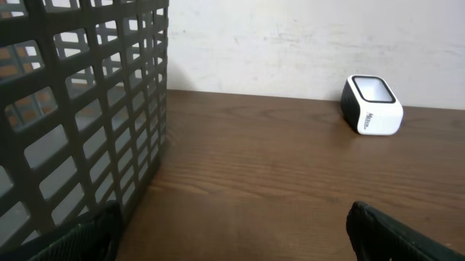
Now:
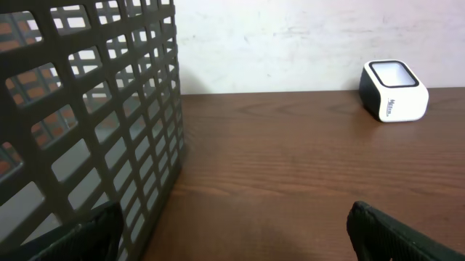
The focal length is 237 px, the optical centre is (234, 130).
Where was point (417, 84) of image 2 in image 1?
[394, 101]
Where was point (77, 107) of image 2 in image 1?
[58, 91]
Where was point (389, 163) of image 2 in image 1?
[363, 174]
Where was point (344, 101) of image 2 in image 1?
[326, 111]
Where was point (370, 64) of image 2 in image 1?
[353, 77]
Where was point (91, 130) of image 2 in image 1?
[72, 117]
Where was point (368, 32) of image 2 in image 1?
[353, 47]
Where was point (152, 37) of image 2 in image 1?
[143, 27]
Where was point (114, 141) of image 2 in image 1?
[94, 130]
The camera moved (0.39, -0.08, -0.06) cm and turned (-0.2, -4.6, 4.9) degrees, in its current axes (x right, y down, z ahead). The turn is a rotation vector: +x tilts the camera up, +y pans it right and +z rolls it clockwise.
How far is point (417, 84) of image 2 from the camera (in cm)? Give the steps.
Same point in image 1: (394, 101)
Lens distortion: small
With the camera's turn undone = (394, 101) rotated by (0.2, 4.6, -4.9) degrees = (420, 83)
Disparity in x = 420 - 417 = 3 px, too small to triangulate
Estimated depth ~ 42.3 cm
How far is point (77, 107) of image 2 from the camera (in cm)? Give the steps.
Same point in image 1: (58, 91)
Lens distortion: small
With the camera's turn undone = (58, 91) rotated by (0.2, 4.6, -4.9) degrees = (83, 106)
Disparity in x = 83 - 77 = 6 px, too small to triangulate
Estimated depth ~ 13.3 cm
